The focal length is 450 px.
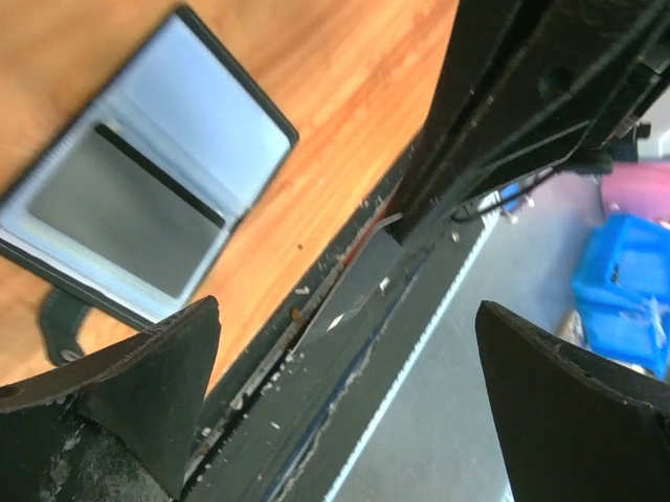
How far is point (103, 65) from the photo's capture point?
22.7cm

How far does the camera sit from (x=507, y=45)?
4.98 inches

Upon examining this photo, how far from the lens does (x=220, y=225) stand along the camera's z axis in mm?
269

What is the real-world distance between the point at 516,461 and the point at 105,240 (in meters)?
0.21

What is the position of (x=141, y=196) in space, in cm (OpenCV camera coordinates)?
(-10.0, -2.8, 23.7)

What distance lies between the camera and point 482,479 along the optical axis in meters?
0.56

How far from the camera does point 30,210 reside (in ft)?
0.68

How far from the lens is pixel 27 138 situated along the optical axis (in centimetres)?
20.9

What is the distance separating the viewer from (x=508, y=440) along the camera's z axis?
11.7 centimetres

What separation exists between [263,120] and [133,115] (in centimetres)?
7.8

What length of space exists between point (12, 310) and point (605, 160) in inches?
16.97

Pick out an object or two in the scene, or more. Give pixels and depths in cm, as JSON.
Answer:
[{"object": "card holder", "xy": [141, 198], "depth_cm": 23.7}]

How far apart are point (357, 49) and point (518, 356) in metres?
0.29

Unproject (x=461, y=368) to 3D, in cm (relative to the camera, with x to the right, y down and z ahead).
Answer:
(13.9, 13.0, 49.4)

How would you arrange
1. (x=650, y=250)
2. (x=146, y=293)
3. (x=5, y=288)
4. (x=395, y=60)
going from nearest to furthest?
(x=5, y=288)
(x=146, y=293)
(x=395, y=60)
(x=650, y=250)

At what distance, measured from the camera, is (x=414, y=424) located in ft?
1.45

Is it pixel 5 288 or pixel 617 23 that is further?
pixel 5 288

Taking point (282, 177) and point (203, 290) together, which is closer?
point (203, 290)
